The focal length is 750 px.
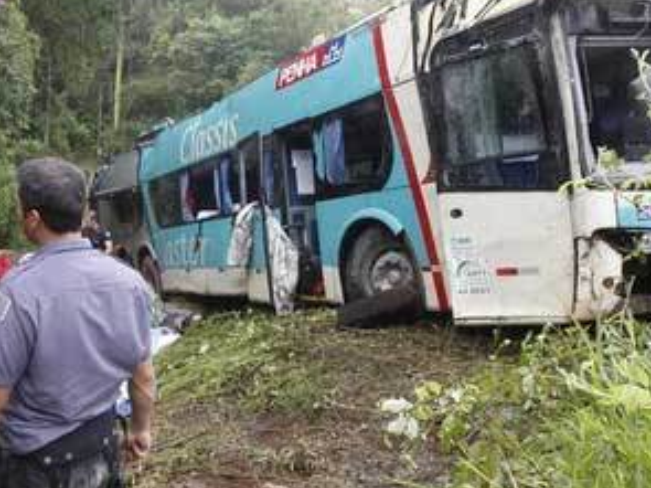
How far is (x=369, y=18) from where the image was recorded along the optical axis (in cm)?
673

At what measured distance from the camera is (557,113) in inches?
197

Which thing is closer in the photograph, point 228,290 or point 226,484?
point 226,484

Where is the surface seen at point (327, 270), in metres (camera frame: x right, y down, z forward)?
(-0.04, 0.25, 7.12)

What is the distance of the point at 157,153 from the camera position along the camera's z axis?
38.1 ft

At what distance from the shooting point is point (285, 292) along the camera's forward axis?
7.62 metres

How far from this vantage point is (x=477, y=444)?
10.5 ft

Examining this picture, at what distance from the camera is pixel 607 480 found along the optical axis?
87.1 inches

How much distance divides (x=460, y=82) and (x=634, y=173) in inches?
51.3

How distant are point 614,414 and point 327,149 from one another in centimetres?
501

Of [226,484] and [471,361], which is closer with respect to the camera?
[226,484]

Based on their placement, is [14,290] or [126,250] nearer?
[14,290]

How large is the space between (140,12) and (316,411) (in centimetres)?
2686

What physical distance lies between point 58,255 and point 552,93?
3805 mm

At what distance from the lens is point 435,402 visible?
371 centimetres

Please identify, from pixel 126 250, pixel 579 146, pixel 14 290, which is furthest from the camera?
pixel 126 250

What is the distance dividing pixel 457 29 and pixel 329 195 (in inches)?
78.5

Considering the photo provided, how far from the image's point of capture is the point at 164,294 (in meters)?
11.9

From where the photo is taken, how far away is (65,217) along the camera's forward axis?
1939 mm

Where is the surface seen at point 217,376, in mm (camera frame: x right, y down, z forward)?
(-808, 971, 5398)

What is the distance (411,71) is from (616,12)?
145 cm

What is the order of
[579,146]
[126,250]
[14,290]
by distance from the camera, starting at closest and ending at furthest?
1. [14,290]
2. [579,146]
3. [126,250]

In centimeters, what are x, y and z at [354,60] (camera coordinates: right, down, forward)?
(17, -156, 677)
